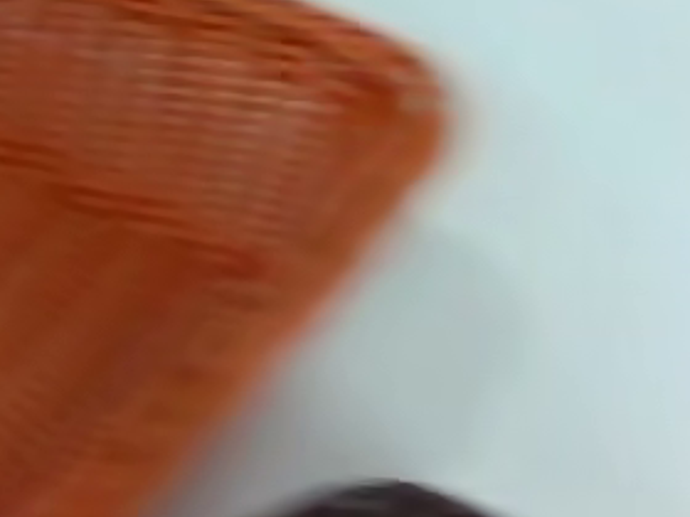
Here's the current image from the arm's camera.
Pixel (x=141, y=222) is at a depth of 17.8 inches.
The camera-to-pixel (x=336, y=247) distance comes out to 13.7 inches.
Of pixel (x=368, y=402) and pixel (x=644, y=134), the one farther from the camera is pixel (x=644, y=134).
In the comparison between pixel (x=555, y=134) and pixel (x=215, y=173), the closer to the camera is pixel (x=215, y=173).
